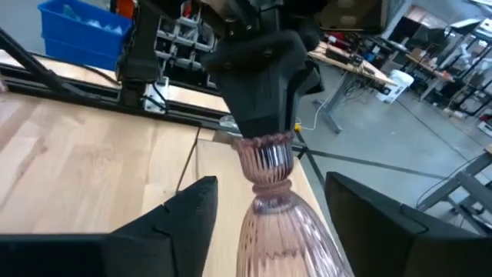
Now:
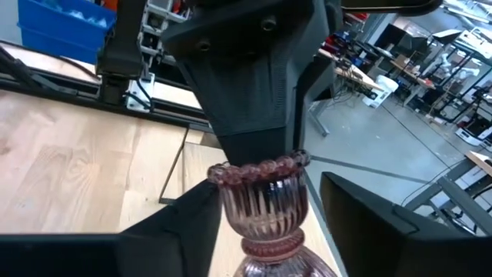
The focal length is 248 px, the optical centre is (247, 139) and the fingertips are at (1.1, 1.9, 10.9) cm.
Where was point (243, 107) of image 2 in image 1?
[252, 102]
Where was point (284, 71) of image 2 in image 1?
[277, 80]
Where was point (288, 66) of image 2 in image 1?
[280, 76]
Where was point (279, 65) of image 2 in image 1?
[274, 76]
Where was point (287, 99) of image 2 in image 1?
[279, 96]
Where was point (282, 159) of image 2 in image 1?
[276, 134]
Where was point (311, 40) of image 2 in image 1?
[295, 61]
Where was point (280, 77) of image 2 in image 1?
[275, 83]
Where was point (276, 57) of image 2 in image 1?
[272, 71]
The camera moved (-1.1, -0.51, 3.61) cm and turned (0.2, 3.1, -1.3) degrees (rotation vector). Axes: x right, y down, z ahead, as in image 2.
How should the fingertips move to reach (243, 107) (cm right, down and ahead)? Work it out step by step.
In image 1: (252, 102)
Lens distortion: small
With the camera's turn undone = (252, 102) rotated by (-0.2, -3.1, 1.3) degrees = (239, 103)
Disparity in x = 239 - 243 = -4 px, too small to triangulate
Depth by eye: about 9.7 cm
Right of the camera = (x - centre x) * depth / focal length = (243 - 247) * 9.7 / 248 = -0.2 cm
Down from the camera = (y - centre y) * depth / focal length = (107 - 139) * 9.7 / 248 = -1.3 cm
Offset = (right, down, depth) - fingertips = (-0.2, -1.3, 9.7) - (1.1, 1.9, 10.9) = (-1.3, -3.2, -1.2) cm
Between the fingers? no
